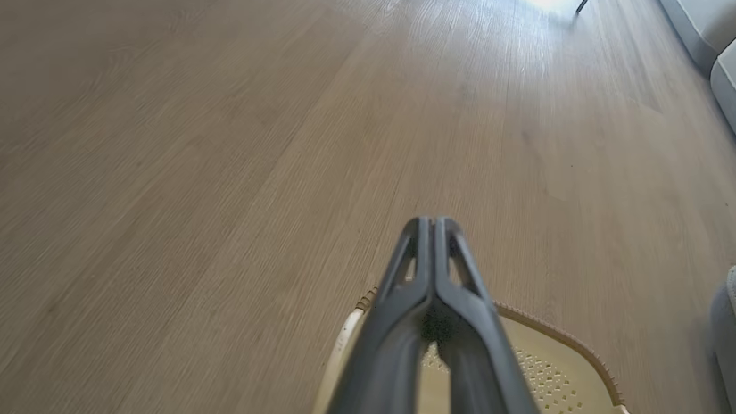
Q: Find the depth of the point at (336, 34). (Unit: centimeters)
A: 96.2 centimeters
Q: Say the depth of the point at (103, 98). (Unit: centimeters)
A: 70.1 centimeters
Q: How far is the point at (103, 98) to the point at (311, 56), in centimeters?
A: 36.1 centimeters
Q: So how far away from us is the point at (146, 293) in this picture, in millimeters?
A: 548 millimeters
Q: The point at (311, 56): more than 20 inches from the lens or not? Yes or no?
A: yes
